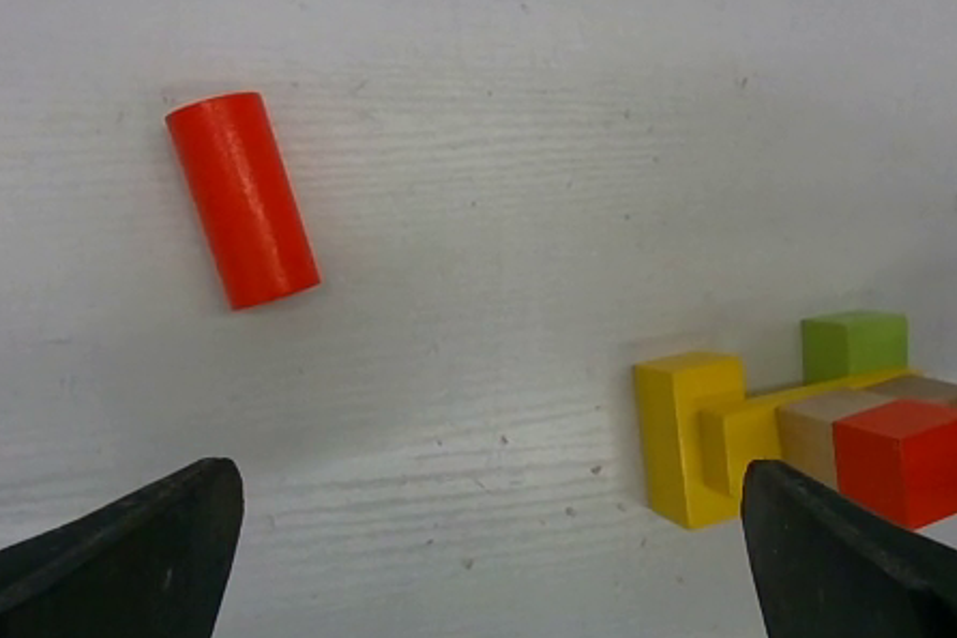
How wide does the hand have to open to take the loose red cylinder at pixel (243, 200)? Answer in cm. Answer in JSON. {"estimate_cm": 2.4}
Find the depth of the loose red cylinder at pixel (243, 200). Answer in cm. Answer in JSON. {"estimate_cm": 20.6}
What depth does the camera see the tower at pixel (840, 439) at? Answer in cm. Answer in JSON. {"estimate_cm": 22.2}
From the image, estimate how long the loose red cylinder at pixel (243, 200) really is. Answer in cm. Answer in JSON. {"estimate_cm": 5.0}
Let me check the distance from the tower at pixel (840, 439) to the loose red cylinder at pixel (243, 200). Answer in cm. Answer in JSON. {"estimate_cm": 16.6}
